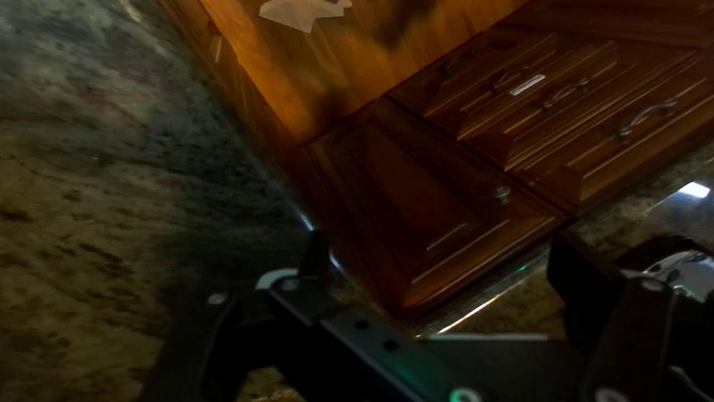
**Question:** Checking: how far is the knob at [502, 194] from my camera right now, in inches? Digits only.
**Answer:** 24.5

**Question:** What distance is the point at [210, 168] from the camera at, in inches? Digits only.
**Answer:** 12.6

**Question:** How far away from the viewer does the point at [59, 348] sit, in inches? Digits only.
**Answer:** 14.0

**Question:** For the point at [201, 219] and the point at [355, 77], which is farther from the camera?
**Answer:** point at [355, 77]

